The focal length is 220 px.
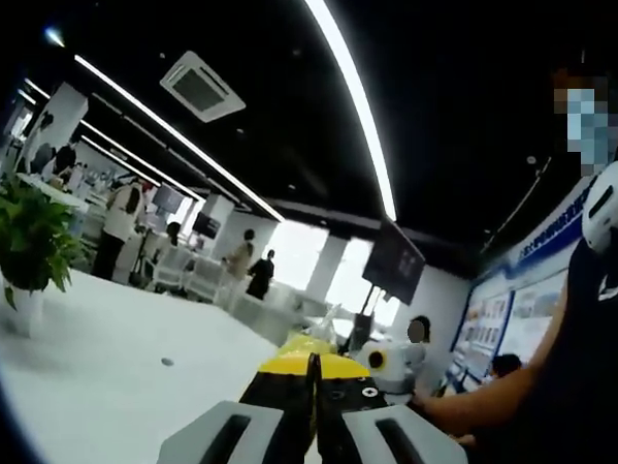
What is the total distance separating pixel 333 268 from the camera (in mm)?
5083

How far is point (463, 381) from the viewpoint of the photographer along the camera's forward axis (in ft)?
5.96

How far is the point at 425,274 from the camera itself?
13.641 feet

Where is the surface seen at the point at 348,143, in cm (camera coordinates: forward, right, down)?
(245.5, 46.1, -107.4)

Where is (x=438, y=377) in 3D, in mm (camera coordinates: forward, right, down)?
(2744, 2330, 2552)

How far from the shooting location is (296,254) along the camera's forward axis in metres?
5.57

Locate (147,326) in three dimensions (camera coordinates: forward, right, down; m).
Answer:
(0.574, -0.592, 0.321)

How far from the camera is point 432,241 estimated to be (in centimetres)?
361.7

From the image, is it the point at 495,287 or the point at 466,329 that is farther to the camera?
the point at 466,329

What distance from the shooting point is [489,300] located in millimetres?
2339

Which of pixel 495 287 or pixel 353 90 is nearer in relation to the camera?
pixel 353 90

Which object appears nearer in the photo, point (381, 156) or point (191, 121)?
point (381, 156)

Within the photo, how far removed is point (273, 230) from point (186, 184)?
11.207 feet

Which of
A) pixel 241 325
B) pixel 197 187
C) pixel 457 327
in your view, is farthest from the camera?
pixel 197 187

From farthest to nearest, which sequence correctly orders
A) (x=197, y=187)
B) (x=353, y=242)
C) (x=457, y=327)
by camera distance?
(x=197, y=187), (x=353, y=242), (x=457, y=327)

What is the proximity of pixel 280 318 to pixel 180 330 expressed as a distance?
26.85 inches

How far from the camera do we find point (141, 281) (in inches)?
86.99

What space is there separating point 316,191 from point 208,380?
3.84m

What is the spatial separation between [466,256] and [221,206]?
649.7cm

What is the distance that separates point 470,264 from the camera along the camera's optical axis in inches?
142.63

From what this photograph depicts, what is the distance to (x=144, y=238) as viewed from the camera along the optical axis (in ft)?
8.78

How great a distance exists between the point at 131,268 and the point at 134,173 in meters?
4.41

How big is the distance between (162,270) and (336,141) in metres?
2.66
